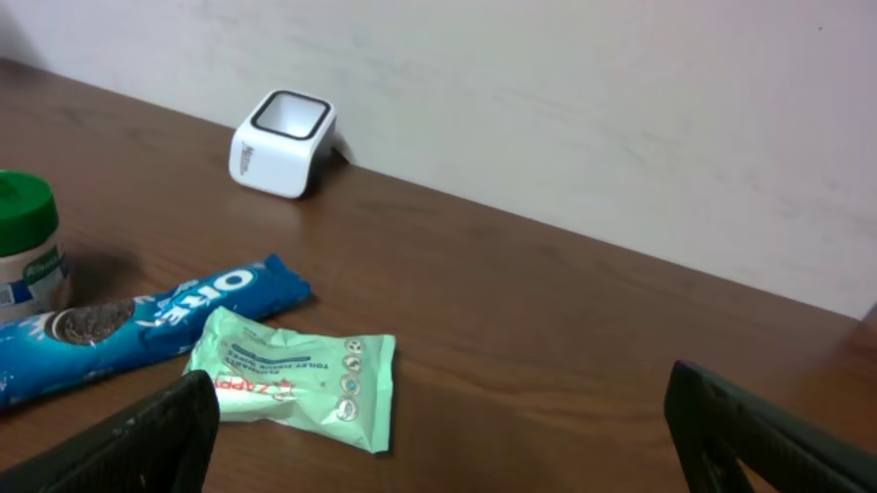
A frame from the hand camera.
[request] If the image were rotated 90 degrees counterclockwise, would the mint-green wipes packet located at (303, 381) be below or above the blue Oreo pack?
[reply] above
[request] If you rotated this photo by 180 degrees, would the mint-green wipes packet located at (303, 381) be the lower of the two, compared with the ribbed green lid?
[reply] no
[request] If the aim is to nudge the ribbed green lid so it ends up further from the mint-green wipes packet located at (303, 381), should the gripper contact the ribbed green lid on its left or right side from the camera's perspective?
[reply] right
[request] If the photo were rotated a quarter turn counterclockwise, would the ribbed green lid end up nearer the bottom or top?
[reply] bottom
